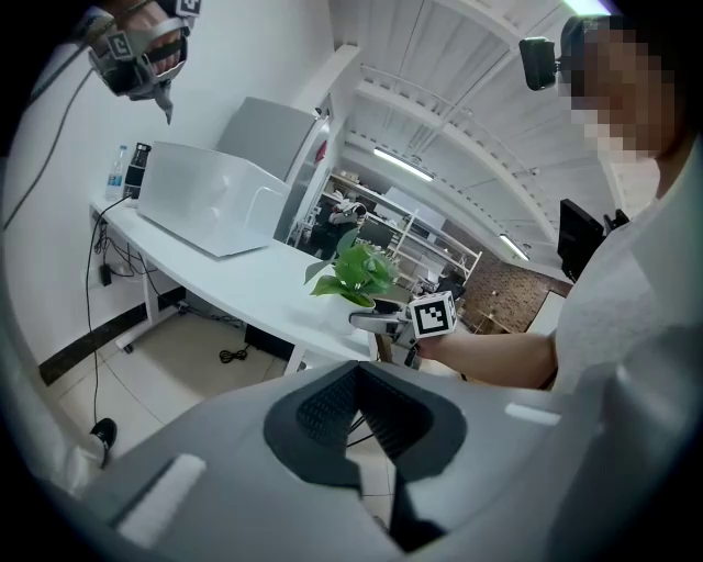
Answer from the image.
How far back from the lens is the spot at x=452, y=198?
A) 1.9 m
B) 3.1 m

B) 3.1 m

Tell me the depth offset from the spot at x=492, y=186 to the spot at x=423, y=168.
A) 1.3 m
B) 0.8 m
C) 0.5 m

B) 0.8 m

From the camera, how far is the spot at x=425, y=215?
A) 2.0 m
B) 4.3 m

B) 4.3 m

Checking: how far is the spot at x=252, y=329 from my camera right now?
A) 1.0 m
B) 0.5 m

A) 1.0 m

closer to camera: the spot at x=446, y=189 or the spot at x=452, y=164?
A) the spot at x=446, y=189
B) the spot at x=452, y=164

B) the spot at x=452, y=164

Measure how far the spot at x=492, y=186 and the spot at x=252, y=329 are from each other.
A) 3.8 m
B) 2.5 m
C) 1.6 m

A) 3.8 m

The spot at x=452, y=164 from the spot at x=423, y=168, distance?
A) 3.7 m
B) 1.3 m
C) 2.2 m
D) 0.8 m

D) 0.8 m

